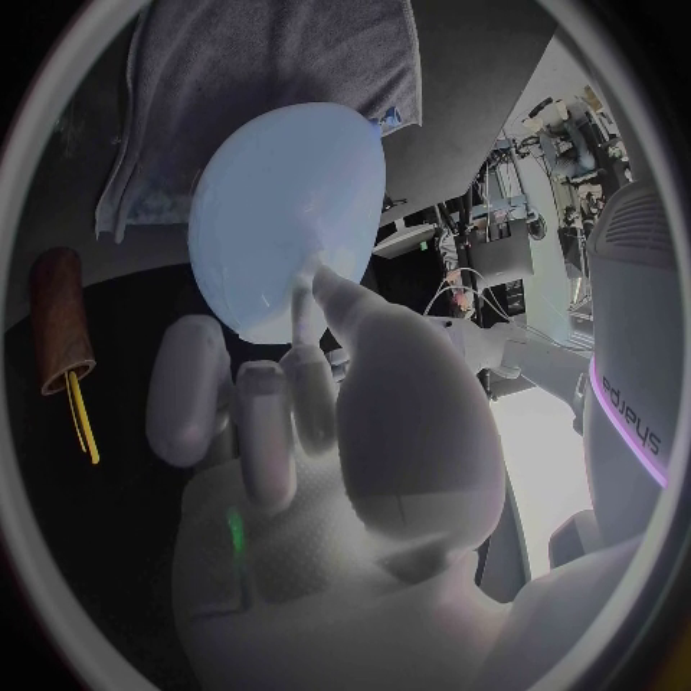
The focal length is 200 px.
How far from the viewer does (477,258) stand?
112.8cm

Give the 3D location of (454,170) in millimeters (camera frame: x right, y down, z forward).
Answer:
(263, -323, 334)

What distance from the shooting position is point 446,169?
1.067 feet

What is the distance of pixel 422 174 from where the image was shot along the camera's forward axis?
1.118 feet

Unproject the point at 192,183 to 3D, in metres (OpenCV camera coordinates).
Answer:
(-0.165, -0.144, 0.150)

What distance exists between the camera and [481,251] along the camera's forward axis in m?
1.103

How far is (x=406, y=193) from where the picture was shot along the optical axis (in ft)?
1.376

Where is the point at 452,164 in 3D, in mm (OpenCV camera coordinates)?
(243, -312, 309)

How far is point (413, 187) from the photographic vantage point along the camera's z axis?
396mm

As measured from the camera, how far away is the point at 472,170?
336mm

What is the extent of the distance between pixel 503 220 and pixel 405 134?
1373 millimetres

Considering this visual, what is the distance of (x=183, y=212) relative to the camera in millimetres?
179

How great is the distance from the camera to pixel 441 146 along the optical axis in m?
0.245
